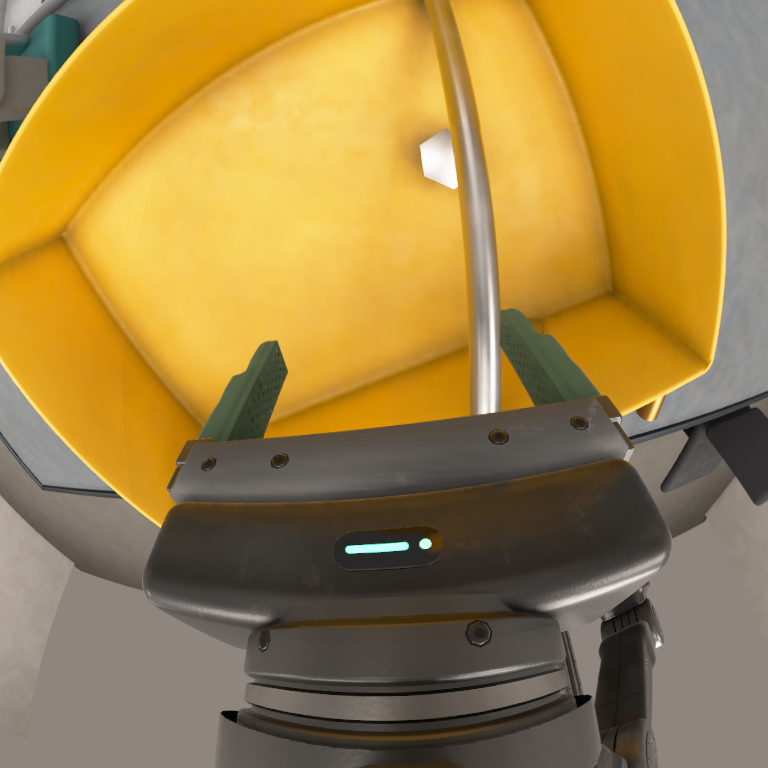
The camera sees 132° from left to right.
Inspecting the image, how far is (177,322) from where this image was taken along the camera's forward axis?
34.3cm

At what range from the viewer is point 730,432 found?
81.7cm

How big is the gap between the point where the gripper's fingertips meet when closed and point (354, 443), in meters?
0.09

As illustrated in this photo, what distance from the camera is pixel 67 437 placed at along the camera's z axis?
226 millimetres

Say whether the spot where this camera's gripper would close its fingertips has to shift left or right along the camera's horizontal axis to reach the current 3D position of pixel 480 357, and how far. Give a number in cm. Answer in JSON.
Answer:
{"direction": "right", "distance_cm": 5.8}

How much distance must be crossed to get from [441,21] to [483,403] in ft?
0.99

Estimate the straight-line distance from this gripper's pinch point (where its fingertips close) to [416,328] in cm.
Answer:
20.7

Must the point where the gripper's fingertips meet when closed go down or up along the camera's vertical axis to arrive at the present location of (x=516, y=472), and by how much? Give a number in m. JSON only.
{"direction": "down", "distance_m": 0.039}

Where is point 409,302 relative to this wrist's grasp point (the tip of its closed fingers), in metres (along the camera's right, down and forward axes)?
(0.024, -0.065, 0.182)

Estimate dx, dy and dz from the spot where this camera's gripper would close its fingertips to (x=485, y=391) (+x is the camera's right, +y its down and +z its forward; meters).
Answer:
(0.063, 0.026, 0.046)

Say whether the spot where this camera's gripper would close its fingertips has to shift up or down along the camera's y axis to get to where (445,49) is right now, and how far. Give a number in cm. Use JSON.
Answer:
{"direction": "up", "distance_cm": 22.5}

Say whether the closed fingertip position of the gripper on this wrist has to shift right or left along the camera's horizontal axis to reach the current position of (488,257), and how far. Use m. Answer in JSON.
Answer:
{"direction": "right", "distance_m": 0.062}

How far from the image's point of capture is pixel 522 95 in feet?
0.70

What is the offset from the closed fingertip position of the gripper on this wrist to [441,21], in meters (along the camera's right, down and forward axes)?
(0.042, -0.261, -0.017)

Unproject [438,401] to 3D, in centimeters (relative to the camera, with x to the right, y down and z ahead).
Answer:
(5.4, 1.7, 32.5)

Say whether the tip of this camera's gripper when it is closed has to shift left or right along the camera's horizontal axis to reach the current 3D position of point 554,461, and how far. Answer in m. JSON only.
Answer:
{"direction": "right", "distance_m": 0.033}

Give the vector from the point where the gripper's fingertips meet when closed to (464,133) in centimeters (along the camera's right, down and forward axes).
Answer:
(5.0, -14.3, 0.9)

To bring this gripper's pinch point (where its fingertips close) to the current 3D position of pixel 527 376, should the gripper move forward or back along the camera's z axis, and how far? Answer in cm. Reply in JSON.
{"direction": "back", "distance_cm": 3.5}
